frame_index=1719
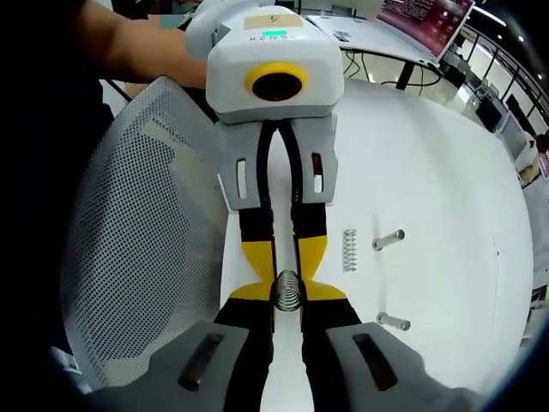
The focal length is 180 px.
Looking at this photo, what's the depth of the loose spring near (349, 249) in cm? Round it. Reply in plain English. It's about 21cm away.
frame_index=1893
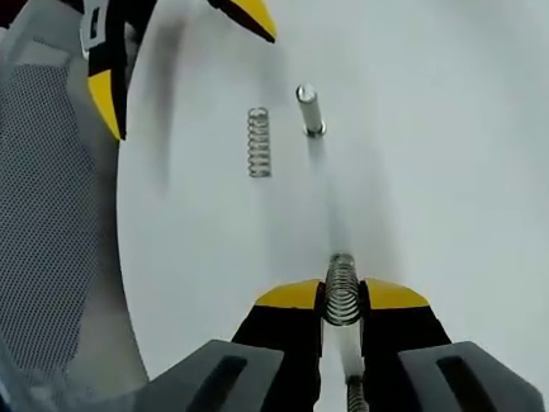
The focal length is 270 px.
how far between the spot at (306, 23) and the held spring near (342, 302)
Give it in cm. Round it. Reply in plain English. It's about 23cm.
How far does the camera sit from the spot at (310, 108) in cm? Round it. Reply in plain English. Depth: 15cm.
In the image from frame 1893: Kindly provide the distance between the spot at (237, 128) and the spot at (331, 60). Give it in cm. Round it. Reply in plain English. They're about 10cm apart.
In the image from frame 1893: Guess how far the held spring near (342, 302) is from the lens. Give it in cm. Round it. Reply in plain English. It's roughly 11cm from the lens.
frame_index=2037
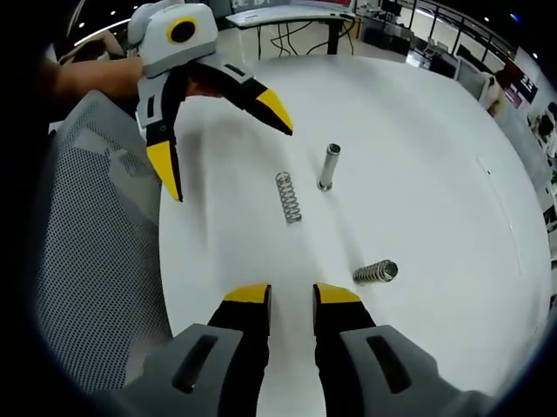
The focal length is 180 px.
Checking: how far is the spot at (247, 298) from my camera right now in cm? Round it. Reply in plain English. Approximately 9cm.
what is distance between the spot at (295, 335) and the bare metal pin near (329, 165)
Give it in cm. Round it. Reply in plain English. 15cm or so.
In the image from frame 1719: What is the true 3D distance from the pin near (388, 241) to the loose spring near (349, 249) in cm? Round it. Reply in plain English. Estimated: 5cm.
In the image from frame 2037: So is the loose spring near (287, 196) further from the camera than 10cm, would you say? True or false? True
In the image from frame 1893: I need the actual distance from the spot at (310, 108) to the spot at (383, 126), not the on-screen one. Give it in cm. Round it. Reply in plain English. Looks like 7cm.
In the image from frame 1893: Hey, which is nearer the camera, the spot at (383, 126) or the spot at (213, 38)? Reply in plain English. It looks like the spot at (383, 126) is nearer.
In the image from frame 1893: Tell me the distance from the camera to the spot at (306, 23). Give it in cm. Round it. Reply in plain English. About 21cm from the camera.
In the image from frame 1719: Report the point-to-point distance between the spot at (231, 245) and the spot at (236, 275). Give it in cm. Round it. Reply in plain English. It comes to 4cm.
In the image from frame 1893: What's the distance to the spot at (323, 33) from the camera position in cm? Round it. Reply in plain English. About 20cm.
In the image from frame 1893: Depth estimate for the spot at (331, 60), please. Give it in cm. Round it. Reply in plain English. 20cm.
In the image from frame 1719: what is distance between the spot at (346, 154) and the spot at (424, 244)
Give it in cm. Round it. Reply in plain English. Roughly 19cm.
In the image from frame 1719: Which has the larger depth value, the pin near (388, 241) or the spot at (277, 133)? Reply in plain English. The spot at (277, 133), I'd say.
